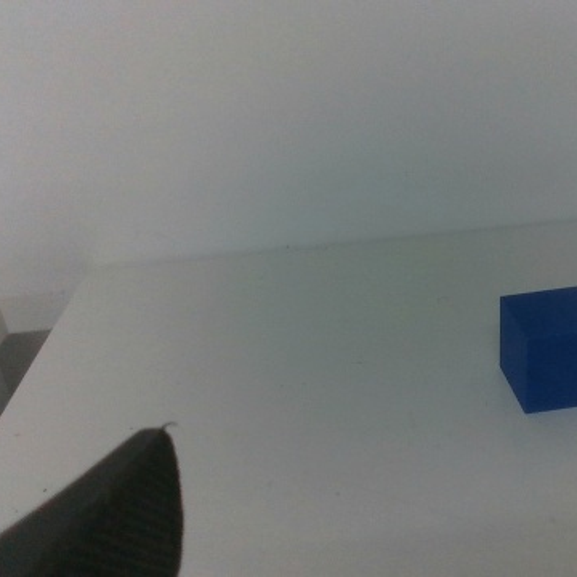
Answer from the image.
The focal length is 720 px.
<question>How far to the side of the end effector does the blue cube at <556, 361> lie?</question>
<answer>right: 9.4 centimetres</answer>
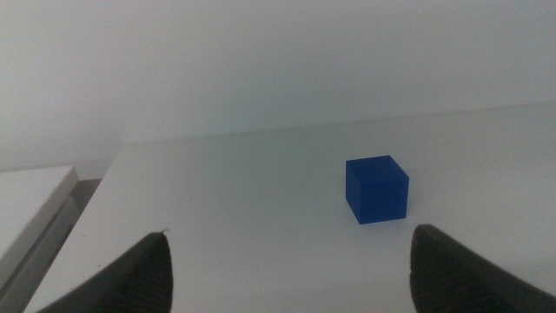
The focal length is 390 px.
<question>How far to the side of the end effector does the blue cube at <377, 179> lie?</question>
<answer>right: 9.5 centimetres</answer>
